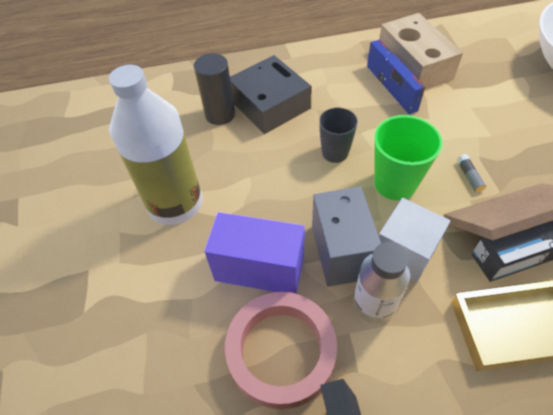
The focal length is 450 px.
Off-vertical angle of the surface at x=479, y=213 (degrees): 47
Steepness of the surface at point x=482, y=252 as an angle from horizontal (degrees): 90
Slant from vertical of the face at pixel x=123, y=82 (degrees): 88
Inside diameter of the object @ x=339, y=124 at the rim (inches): 1.7
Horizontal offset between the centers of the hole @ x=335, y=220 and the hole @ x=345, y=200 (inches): 1.1
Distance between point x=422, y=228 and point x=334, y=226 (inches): 3.6
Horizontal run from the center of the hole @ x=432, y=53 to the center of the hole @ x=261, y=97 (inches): 9.7
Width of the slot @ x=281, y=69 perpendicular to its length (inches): 0.4
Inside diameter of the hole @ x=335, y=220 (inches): 0.3
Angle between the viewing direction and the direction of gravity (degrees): 35
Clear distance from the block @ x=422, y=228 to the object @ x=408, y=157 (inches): 1.1
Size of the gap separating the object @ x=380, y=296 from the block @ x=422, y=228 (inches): 0.9
